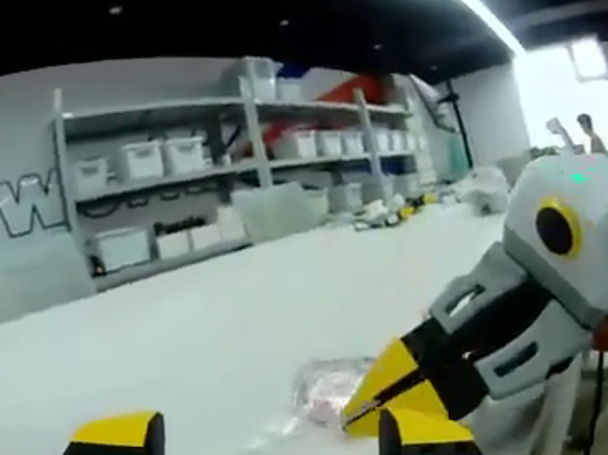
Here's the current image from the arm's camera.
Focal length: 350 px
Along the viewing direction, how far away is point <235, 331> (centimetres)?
42.9 cm.
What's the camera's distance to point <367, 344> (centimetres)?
31.6 cm.
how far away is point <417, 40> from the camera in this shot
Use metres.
4.594 m.
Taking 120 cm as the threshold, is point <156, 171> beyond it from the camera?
Yes.
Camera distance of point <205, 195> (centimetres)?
365.4 cm.
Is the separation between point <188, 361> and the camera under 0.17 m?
No.
